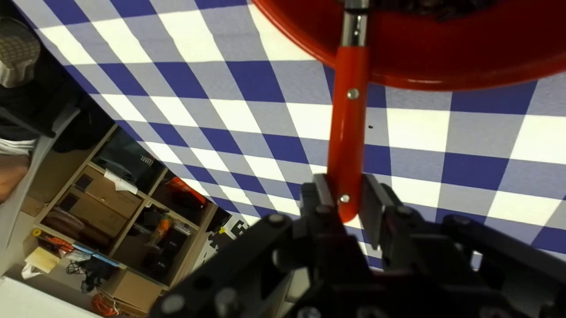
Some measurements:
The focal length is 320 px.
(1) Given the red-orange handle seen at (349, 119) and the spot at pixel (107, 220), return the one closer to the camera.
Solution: The closer one is the red-orange handle seen at (349, 119).
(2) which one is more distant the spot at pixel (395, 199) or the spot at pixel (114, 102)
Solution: Probably the spot at pixel (114, 102).
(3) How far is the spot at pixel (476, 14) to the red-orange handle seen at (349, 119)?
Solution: 0.073 m
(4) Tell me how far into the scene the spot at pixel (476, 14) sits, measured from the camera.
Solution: Roughly 0.147 m from the viewpoint.
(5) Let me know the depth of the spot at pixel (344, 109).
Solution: 0.153 m from the camera.
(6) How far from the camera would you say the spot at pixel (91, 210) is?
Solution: About 1.711 m.
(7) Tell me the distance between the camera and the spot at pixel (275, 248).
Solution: 0.107 m.
